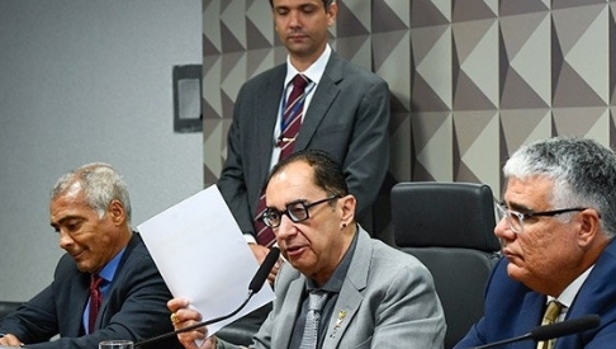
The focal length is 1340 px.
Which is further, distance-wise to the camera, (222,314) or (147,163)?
(147,163)

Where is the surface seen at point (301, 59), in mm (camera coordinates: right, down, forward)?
(-24, -394, 4604)

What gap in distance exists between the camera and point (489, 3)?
4367 millimetres

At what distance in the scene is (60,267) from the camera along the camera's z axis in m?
4.01

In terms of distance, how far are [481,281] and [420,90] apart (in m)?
1.23

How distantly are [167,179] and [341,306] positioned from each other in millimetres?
2920

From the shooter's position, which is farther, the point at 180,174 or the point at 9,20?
the point at 9,20

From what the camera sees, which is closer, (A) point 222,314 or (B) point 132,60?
(A) point 222,314

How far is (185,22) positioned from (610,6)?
221 centimetres

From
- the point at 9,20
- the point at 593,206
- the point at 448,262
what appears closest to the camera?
the point at 593,206

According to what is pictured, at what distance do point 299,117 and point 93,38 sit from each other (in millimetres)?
1947

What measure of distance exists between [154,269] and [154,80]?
237cm

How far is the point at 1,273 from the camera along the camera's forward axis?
22.5ft

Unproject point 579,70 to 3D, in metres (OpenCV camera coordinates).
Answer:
(0.83, -0.32, 4.08)

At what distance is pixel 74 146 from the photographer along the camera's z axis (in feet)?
21.0

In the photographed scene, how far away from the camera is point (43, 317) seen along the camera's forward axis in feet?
13.1

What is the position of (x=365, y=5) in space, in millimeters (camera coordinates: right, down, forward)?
(206, -603, 4811)

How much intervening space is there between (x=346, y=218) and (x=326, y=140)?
1430 mm

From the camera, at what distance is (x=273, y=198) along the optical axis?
3.02m

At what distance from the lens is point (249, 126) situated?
15.6ft

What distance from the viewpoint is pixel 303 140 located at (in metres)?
4.51

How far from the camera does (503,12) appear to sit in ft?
14.2

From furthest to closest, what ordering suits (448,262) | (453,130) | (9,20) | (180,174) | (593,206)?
(9,20) → (180,174) → (453,130) → (448,262) → (593,206)
